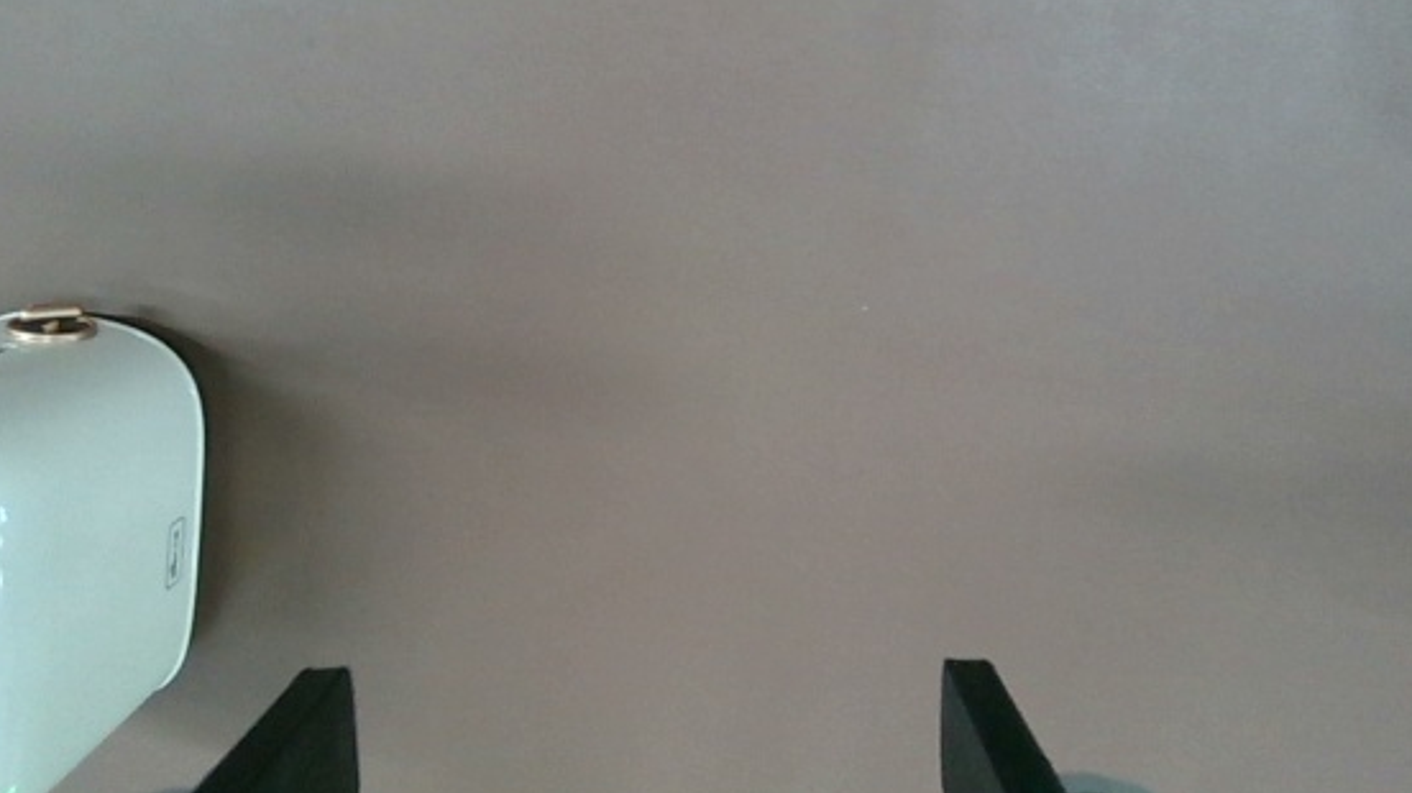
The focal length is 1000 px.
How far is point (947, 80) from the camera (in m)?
0.508
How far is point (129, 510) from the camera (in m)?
0.500
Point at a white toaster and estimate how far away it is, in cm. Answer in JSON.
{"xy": [47, 431], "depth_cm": 45.1}
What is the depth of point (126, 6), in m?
0.518
